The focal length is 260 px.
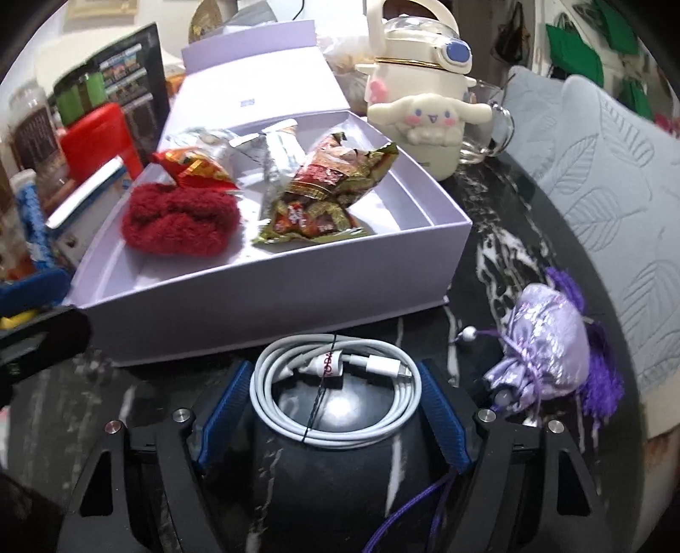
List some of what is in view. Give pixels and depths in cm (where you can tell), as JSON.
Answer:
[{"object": "cream cartoon-dog kettle", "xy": [425, 106], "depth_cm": 15.0}, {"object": "loose purple cord", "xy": [401, 509]}, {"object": "grey leaf-embossed cushion", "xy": [616, 192]}, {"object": "coiled white charging cable", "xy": [340, 391]}, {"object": "purple tassel", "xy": [548, 345], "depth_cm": 8.5}]

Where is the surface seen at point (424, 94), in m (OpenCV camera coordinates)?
(0.067, -0.146, 0.147)

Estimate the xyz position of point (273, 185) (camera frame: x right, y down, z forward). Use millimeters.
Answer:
(-44, -75, 173)

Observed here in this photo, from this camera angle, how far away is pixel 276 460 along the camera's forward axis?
0.323 feet

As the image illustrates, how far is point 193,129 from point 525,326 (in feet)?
1.01

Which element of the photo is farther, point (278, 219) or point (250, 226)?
point (250, 226)

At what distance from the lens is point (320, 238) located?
14.9 cm

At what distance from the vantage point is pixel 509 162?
28.4cm

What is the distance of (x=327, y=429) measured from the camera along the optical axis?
107 millimetres

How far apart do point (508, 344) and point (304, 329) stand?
99mm

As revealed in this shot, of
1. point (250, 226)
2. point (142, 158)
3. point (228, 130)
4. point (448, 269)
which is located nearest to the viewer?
point (448, 269)

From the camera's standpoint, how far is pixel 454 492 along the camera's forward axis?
82 millimetres

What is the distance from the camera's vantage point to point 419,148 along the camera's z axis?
183 millimetres

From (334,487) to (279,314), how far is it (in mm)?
84

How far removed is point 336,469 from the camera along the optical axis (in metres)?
0.10

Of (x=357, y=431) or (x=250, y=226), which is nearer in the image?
(x=357, y=431)

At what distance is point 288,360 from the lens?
0.379ft

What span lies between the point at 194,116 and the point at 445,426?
365 mm
